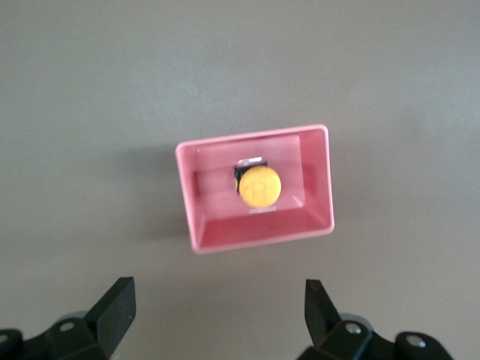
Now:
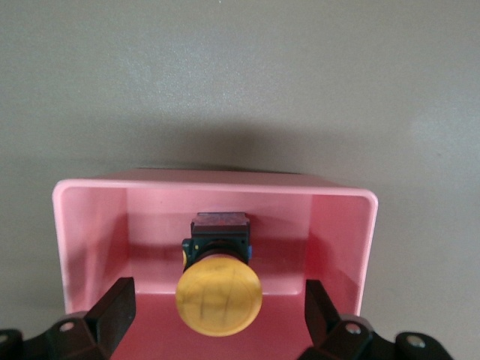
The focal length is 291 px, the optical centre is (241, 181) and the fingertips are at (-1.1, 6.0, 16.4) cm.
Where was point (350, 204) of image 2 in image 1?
[315, 135]
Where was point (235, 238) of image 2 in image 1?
[261, 163]
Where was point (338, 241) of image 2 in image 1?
[315, 160]
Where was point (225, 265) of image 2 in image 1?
[260, 169]
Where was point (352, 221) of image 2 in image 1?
[319, 145]
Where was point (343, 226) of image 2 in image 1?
[316, 150]
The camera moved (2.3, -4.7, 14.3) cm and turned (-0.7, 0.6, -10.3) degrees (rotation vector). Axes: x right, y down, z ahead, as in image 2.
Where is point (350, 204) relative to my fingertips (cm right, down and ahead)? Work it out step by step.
Same point in image 1: (315, 135)
Lens distortion: small
Without the rotation = (315, 135) rotated by (0.7, -0.6, 10.3) degrees = (319, 145)
Shift in y = 145 - 204 = -59 px
Pixels from centre = 145 - 181 = -36 px
Depth = (focal length × move down - pixels from centre × move ahead) / shift = (291 × (-4.7) - (-36) × 14.3) / (-59) = (-1367.7 - (-514.8)) / (-59) = -852.9 / (-59) = 14.5 cm
Right of the camera = (x - centre x) × depth / focal length = (350 - 241) × 14.5 / 291 = 5.4 cm
Down from the camera = (y - centre y) × depth / focal length = (204 - 181) × 14.5 / 291 = 1.1 cm
Offset = (right, down, depth) - fingertips = (5.4, 1.1, 14.5) - (-1.1, 6.0, 16.4) = (6.5, -4.9, -1.9) cm
Would the fingertips close on that exact spot? no
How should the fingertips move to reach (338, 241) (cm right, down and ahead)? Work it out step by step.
Same point in image 1: (315, 160)
Lens distortion: small
Without the rotation = (315, 160) rotated by (0.7, -0.6, 10.3) degrees = (315, 170)
Shift in y = 170 - 241 = -71 px
Pixels from centre = 170 - 181 = -11 px
Depth = (focal length × move down - pixels from centre × move ahead) / shift = (291 × (-4.7) - (-11) × 14.3) / (-71) = (-1367.7 - (-157.3)) / (-71) = -1210.4 / (-71) = 17.0 cm
Right of the camera = (x - centre x) × depth / focal length = (338 - 241) × 17.0 / 291 = 5.7 cm
Down from the camera = (y - centre y) × depth / focal length = (241 - 181) × 17.0 / 291 = 3.5 cm
Offset = (right, down, depth) - fingertips = (5.7, 3.5, 17.0) - (-1.1, 6.0, 16.4) = (6.8, -2.5, 0.6) cm
Would the fingertips close on that exact spot? no
